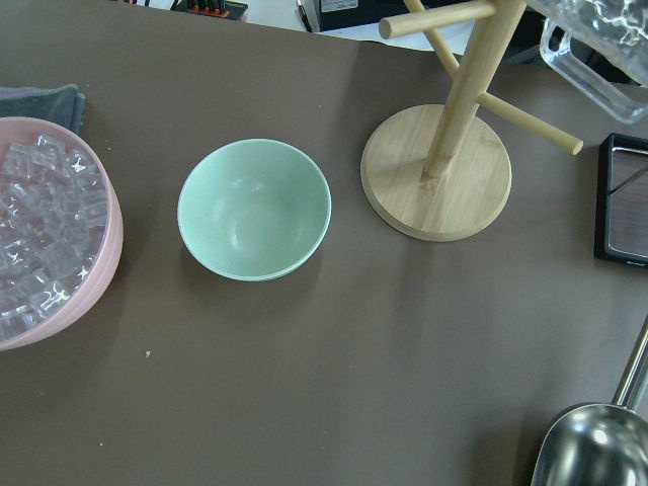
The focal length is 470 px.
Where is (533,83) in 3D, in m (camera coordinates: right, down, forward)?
(0.228, -0.173, 0.513)

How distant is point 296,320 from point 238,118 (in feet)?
0.75

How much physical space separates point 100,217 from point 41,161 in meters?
0.09

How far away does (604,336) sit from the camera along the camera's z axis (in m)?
0.42

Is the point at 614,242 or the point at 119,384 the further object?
the point at 614,242

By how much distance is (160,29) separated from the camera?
1.791 ft

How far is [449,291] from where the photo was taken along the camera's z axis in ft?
1.44

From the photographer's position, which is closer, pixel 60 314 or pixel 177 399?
pixel 60 314

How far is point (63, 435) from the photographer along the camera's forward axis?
0.40 m

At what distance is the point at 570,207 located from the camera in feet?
1.53

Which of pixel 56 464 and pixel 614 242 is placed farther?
pixel 614 242

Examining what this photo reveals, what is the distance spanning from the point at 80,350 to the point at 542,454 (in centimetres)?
40.1

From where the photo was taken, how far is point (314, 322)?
0.43 metres

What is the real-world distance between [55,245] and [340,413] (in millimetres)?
285

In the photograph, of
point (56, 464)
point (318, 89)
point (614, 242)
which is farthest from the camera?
point (318, 89)

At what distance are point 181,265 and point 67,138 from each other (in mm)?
147

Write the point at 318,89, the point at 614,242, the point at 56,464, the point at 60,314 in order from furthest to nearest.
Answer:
the point at 318,89
the point at 614,242
the point at 56,464
the point at 60,314

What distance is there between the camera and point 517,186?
47.3 centimetres

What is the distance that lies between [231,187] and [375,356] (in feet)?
0.68

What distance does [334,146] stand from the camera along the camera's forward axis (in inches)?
19.34

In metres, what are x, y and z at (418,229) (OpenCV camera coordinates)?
(0.089, -0.012, 0.448)

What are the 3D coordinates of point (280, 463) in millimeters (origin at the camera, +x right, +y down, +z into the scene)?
(-37, 186, 392)

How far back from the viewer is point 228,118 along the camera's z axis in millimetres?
505
